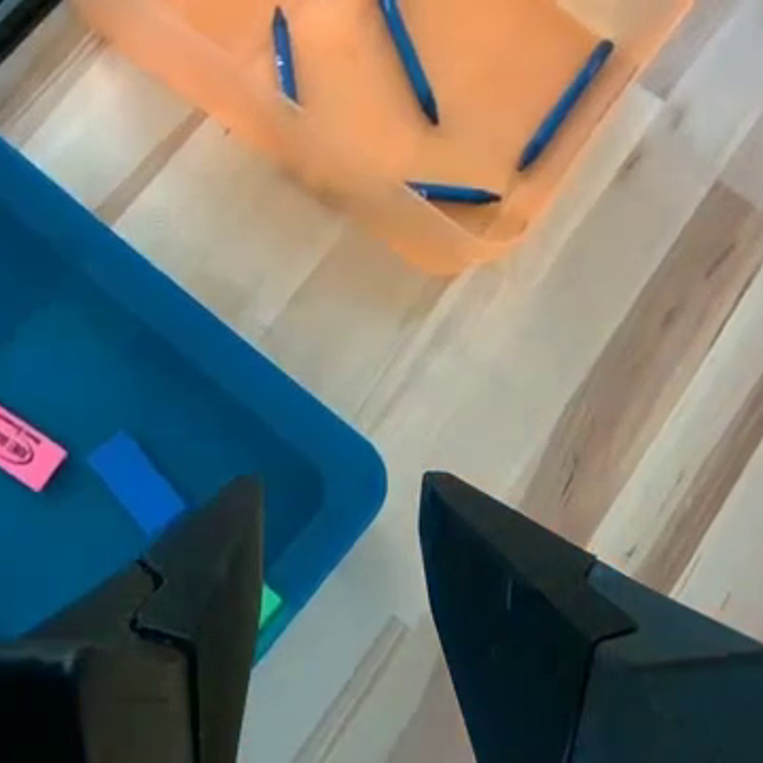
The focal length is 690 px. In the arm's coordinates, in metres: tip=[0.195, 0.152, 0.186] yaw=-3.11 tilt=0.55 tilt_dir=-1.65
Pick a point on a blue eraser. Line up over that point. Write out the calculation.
Blue eraser: at (134, 480)
Spot straight below the gripper: (286, 519)
Error right in the picture ≈ -0.066 m
Error up in the picture ≈ 0.017 m
Picture right, in the arm's axes = (cos(yaw), sin(yaw)) = (cos(-3.11), sin(-3.11)) = (-1.000, -0.032)
Picture up, in the arm's axes = (-sin(yaw), cos(yaw)) = (0.032, -1.000)
Move = error right × picture right + error up × picture up = -0.066 × (-1.000, -0.032) + 0.017 × (0.032, -1.000) = (0.067, -0.015) m
Target = tip + move = (0.195, 0.152) + (0.067, -0.015) = (0.262, 0.137) m
Distance to move = √(0.067² + (-0.015)²) = 0.069 m
Already lined up (within 0.02 m)? 0.069 ≥ 0.02, so no
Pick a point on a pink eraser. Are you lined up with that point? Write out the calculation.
Pink eraser: at (5, 444)
Spot straight below the gripper: (286, 519)
Error right in the picture ≈ -0.122 m
Error up in the picture ≈ 0.033 m
Picture right, in the arm's axes = (cos(yaw), sin(yaw)) = (cos(-3.11), sin(-3.11)) = (-1.000, -0.032)
Picture up, in the arm's axes = (-sin(yaw), cos(yaw)) = (0.032, -1.000)
Move = error right × picture right + error up × picture up = -0.122 × (-1.000, -0.032) + 0.033 × (0.032, -1.000) = (0.123, -0.029) m
Target = tip + move = (0.195, 0.152) + (0.123, -0.029) = (0.318, 0.123) m
Distance to move = √(0.123² + (-0.029)²) = 0.126 m
Lined up (within 0.02 m)? 0.126 ≥ 0.02, so no
